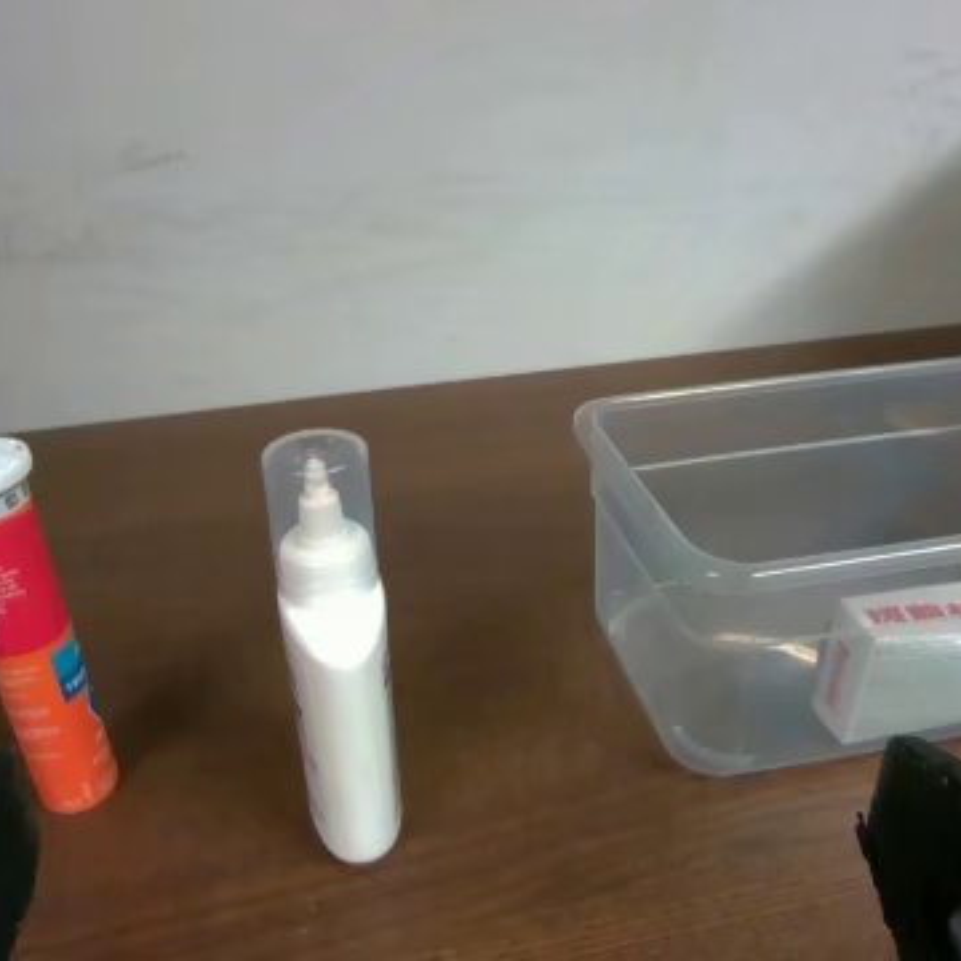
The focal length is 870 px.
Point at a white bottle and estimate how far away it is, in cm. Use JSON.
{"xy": [329, 572], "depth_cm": 23.9}
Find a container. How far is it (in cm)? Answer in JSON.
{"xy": [786, 484], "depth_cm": 39.6}
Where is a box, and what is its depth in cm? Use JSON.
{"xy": [956, 652], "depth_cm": 29.5}
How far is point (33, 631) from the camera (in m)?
0.28
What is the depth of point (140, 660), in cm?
38.7
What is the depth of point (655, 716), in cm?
33.3
